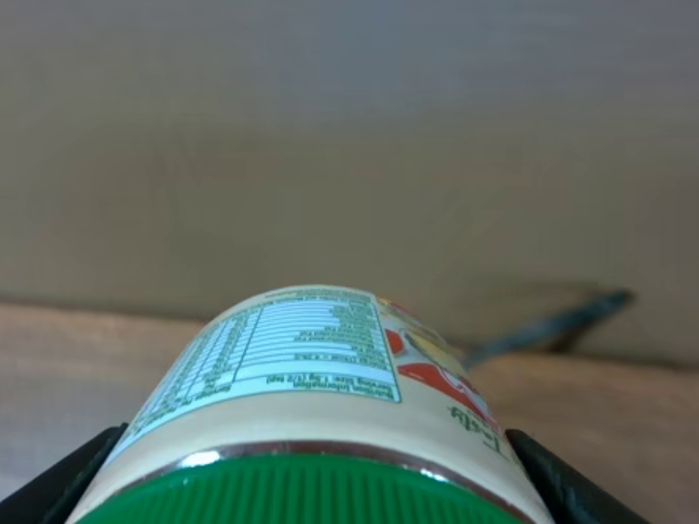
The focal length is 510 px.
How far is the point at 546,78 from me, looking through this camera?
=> Approximately 15.2 centimeters
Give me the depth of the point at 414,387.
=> Approximately 6.9 centimeters
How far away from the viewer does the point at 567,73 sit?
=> Approximately 15.0 centimeters
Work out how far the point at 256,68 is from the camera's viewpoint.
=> Approximately 16.2 centimeters
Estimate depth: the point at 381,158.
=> Approximately 18.2 centimeters
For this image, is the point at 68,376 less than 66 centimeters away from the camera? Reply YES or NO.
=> YES
